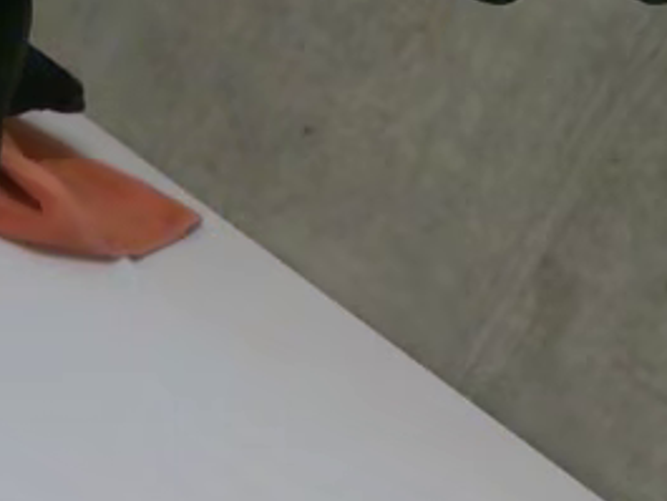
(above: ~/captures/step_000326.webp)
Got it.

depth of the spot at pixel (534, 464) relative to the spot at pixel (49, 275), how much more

0.088 m.

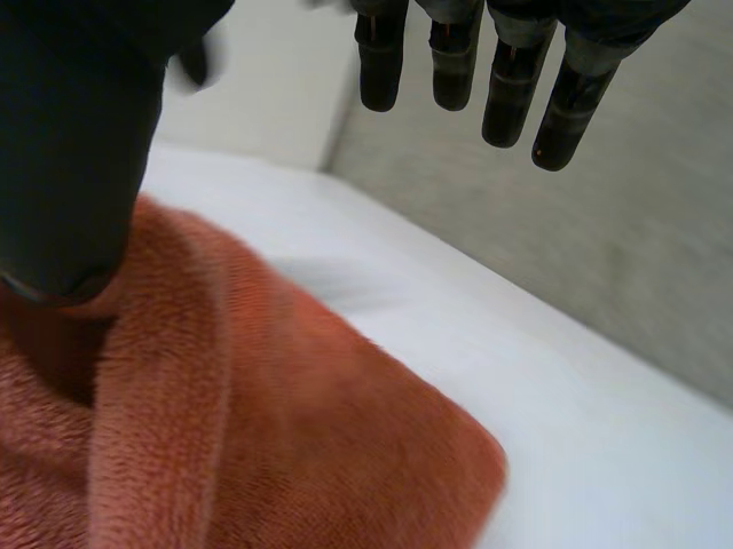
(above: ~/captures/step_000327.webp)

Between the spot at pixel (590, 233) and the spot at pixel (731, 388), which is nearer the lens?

The spot at pixel (731, 388).

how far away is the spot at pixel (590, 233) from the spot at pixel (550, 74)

0.243 m.

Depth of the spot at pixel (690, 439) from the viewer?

0.428 m.

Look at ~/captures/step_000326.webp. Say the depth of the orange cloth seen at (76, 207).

0.605 m.

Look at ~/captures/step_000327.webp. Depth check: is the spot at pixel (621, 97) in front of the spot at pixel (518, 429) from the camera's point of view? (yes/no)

No.

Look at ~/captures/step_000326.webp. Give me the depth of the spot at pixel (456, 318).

0.738 m.

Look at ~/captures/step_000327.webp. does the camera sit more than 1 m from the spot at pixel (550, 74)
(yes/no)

No.

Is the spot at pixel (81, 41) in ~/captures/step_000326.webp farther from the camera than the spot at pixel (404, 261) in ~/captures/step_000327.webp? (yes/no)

Yes.

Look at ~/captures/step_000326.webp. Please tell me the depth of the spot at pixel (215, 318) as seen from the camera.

0.639 m.

